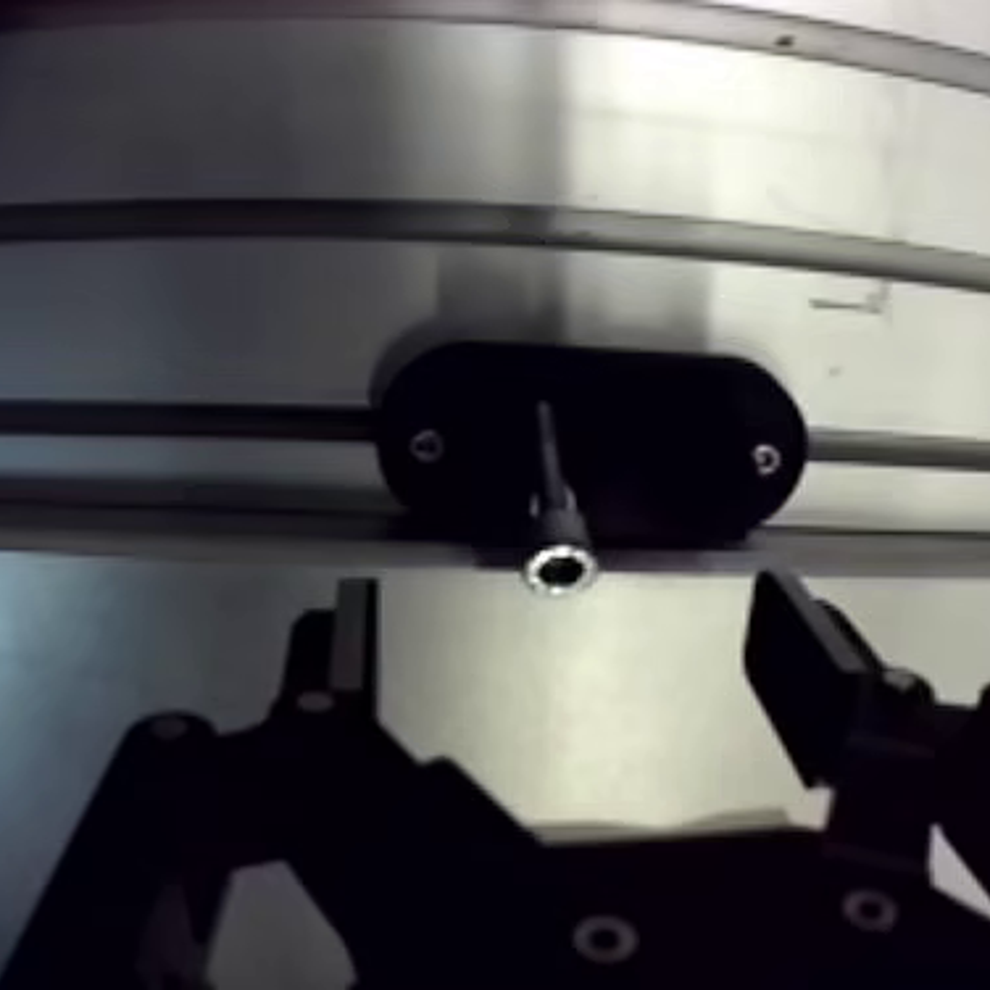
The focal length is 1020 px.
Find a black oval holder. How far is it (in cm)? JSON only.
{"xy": [691, 454], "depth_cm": 22.6}
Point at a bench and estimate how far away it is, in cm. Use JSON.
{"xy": [72, 317], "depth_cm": 22.9}
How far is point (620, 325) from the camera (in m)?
0.227
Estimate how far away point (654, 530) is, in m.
0.232
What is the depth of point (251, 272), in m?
0.223
